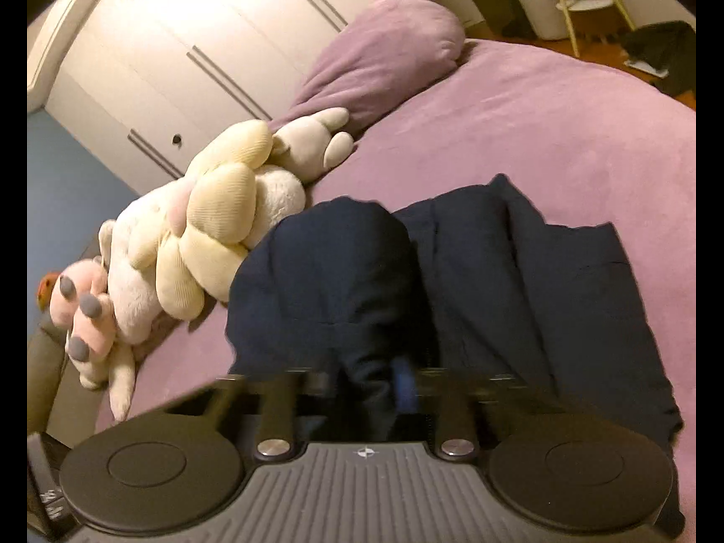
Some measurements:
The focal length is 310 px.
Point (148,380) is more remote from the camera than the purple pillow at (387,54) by 9.0 inches.
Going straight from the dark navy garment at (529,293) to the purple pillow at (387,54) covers 25.3 inches.
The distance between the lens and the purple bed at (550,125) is 11.4 inches.
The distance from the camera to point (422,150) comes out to 17.3 inches.
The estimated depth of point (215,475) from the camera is 1.7 inches.
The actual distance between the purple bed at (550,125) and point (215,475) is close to 16.3 inches.
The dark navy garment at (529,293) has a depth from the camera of 6.5 inches.
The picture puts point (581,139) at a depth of 9.8 inches.
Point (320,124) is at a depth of 24.6 inches.
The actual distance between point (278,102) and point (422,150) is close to 70.3 inches.
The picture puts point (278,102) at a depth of 69.4 inches.
